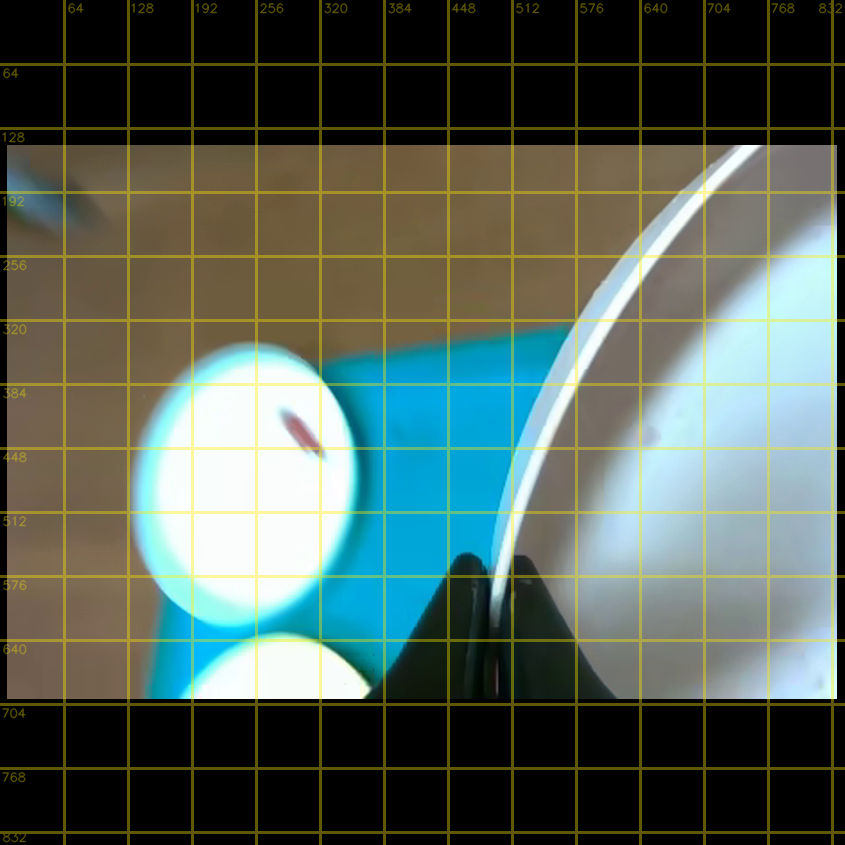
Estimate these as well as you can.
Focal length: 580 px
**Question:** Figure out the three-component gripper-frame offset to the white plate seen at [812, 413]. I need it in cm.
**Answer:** Right: 6.1 cm, up: 1.8 cm, forward: 2.4 cm.

